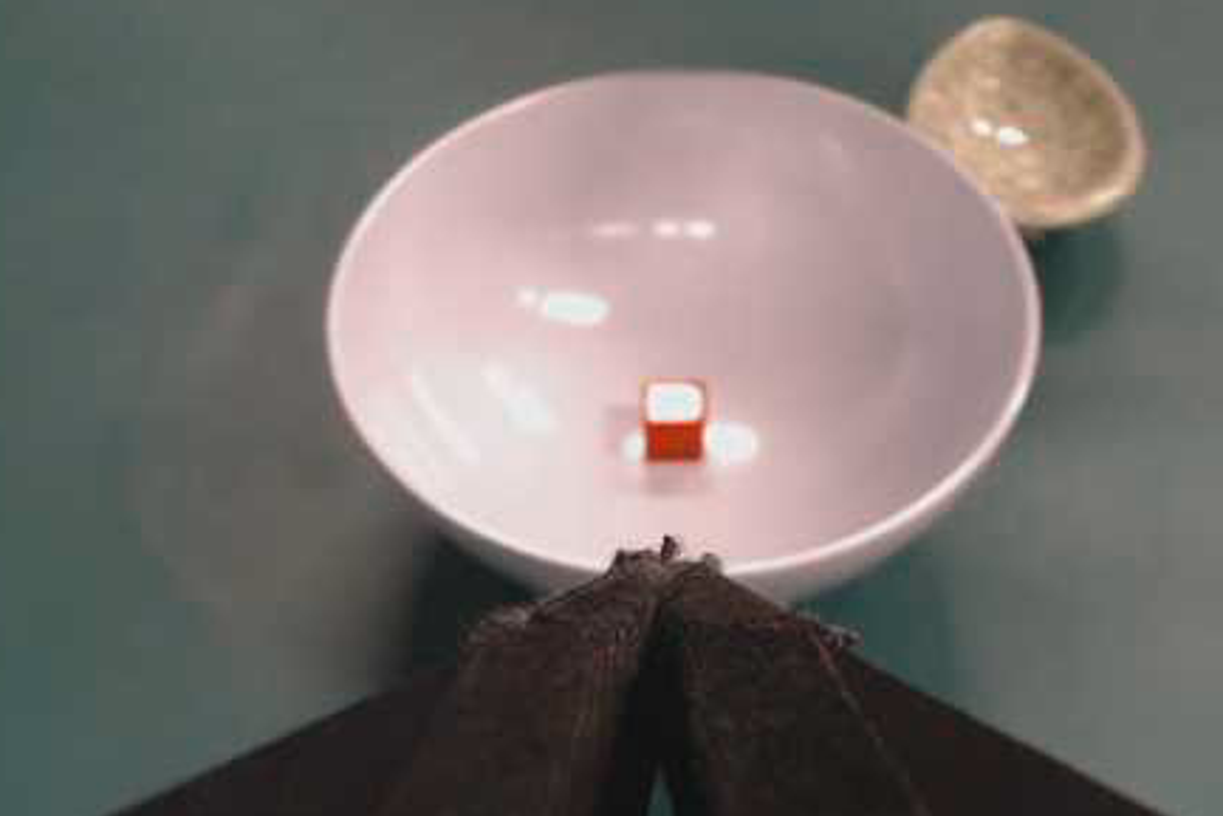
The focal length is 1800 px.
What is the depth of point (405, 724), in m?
0.093
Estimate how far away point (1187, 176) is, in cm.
36.2
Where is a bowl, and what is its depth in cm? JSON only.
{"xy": [749, 238], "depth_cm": 30.8}
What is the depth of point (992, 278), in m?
0.268
